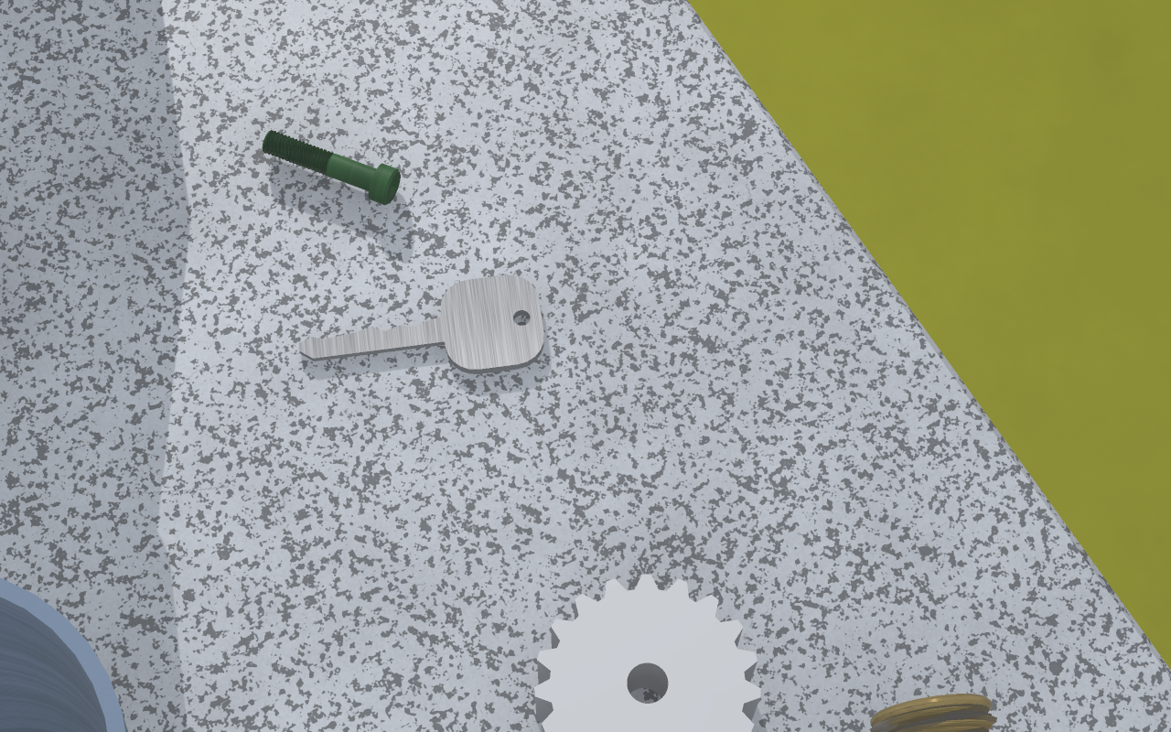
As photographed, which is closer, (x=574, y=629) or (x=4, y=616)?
(x=4, y=616)

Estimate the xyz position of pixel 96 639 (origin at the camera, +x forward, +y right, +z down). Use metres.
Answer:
(0.433, -0.108, 0.060)

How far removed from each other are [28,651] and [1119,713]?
23.0 centimetres

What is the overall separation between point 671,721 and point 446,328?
11.1 centimetres

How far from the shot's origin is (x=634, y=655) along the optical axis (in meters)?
0.41

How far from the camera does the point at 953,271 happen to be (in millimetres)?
1190

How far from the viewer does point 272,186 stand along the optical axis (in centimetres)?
47.8

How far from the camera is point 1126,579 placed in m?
1.11

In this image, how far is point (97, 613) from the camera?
436 mm

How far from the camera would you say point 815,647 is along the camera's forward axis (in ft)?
1.42

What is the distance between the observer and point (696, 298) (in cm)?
46.7

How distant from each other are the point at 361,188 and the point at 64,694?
5.87 inches

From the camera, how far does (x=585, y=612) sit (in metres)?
0.41

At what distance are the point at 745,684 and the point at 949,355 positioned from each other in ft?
2.57

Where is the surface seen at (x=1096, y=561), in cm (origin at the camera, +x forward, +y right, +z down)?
(111.8, 29.1, 11.1)

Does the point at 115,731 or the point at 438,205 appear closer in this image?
the point at 115,731

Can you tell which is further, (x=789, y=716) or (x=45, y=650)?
(x=789, y=716)
